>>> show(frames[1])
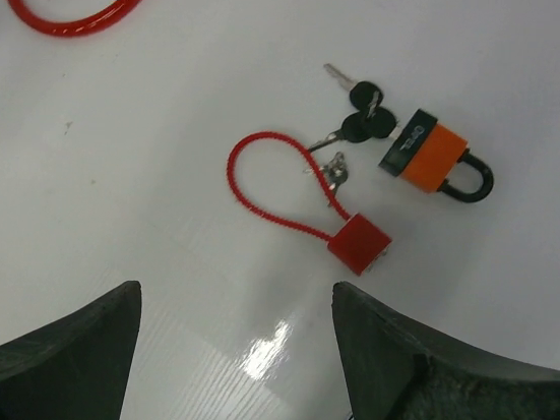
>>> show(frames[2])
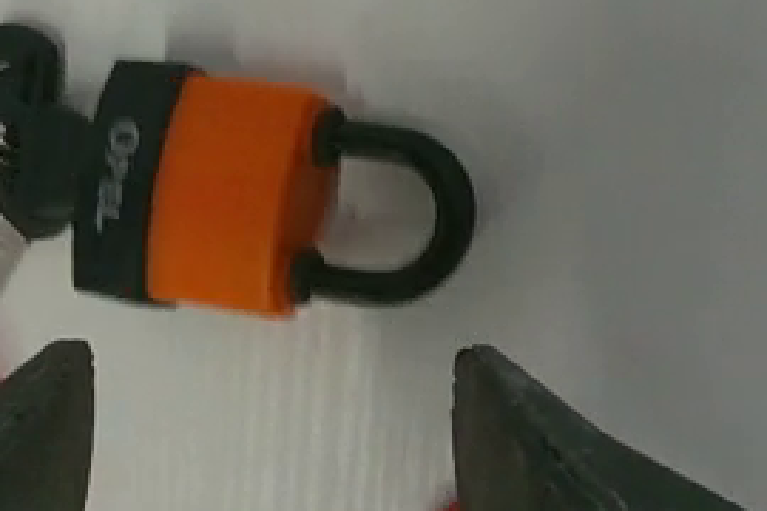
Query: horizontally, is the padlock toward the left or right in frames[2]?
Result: left
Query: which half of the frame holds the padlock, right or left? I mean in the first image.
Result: right
